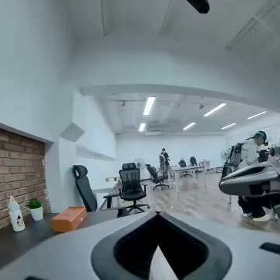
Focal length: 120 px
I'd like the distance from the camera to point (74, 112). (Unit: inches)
52.0
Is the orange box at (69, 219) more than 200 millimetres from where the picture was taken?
Yep
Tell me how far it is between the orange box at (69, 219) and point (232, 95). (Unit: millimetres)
2745
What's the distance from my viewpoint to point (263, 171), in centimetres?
12.2
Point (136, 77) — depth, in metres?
1.547
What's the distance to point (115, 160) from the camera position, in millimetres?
5041
